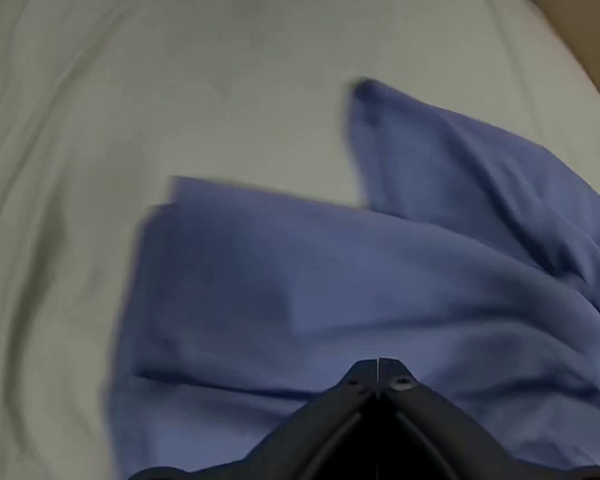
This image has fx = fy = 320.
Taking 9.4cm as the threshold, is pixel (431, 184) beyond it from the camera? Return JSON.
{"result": true}
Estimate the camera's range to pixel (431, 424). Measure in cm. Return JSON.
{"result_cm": 6.5}
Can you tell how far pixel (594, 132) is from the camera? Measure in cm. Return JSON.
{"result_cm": 32.4}
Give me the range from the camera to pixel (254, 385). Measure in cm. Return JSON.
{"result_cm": 15.6}
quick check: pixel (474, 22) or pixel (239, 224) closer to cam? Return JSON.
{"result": "pixel (239, 224)"}
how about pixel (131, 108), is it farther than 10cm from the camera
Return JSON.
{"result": true}
